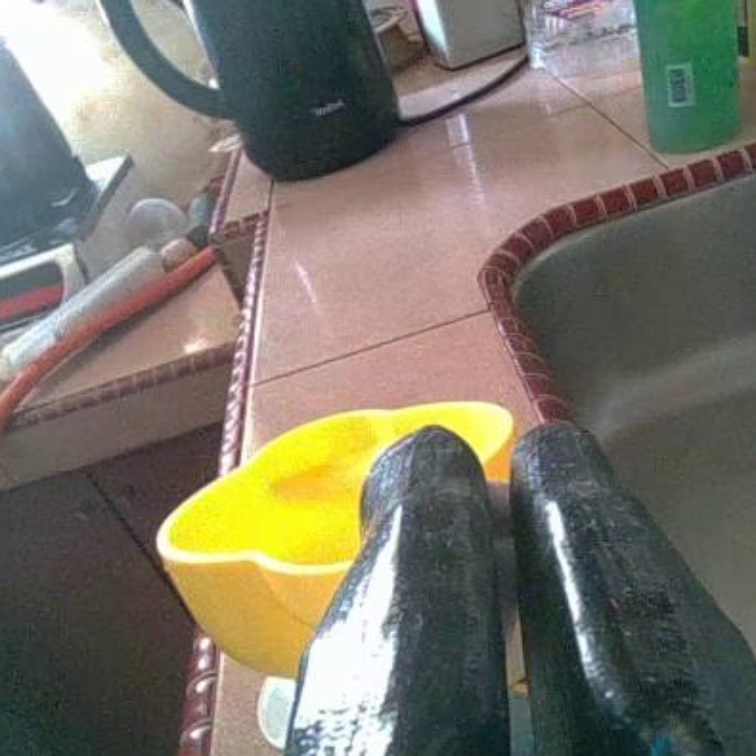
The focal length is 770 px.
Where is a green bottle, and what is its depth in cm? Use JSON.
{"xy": [682, 2], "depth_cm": 44.2}
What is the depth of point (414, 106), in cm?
73.5
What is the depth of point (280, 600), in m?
0.180
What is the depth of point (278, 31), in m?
0.612
